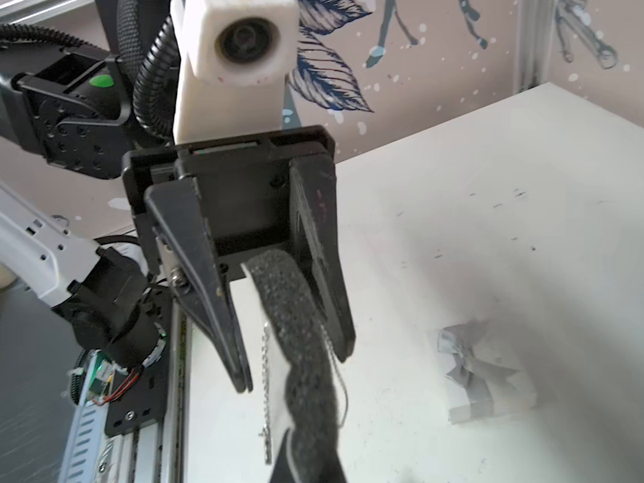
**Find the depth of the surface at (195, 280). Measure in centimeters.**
Estimated at 14 cm.

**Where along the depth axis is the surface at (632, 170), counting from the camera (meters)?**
0.53 m or so.

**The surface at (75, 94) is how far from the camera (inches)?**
That's 9 in.

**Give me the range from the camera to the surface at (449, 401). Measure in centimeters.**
About 35 cm from the camera.

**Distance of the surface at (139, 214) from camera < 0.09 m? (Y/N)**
N

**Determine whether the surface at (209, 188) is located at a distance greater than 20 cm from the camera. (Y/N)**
N

